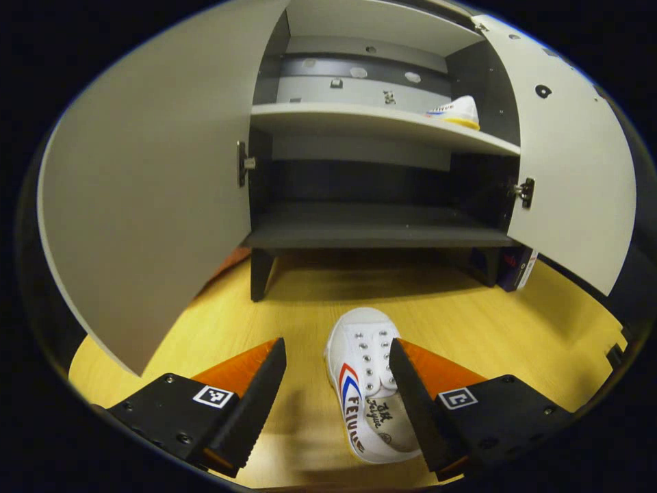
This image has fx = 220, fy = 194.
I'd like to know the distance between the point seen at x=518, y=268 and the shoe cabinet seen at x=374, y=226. Estimated: 12.3 inches.
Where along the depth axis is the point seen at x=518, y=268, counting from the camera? 11.9 inches or so.
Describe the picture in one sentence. A gripper with orange-lined fingers is positioned around a white Feiyue shoe on a yellowish wooden surface, in front of an open cabinet with another shoe on its upper shelf.
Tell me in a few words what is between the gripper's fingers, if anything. A white Feiyue shoe.
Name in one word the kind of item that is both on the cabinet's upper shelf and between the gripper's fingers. Shoe
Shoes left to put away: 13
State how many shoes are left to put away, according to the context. There are 13 shoes left to put away.
